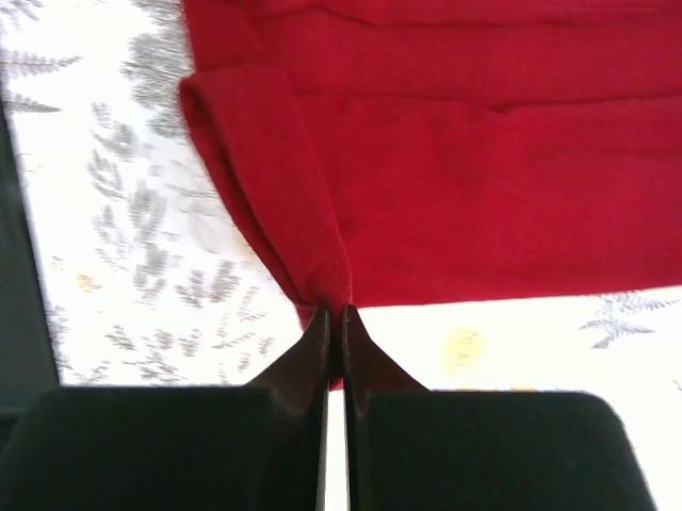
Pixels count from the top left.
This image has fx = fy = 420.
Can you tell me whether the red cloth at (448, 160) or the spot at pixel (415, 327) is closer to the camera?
the red cloth at (448, 160)
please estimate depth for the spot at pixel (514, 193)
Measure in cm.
22.3 centimetres
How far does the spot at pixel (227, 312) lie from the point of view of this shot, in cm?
23.3 centimetres
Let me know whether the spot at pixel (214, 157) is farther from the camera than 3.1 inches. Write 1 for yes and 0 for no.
1
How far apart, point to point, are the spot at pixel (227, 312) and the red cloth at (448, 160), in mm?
144 millimetres
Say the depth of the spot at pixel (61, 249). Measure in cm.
21.2 centimetres
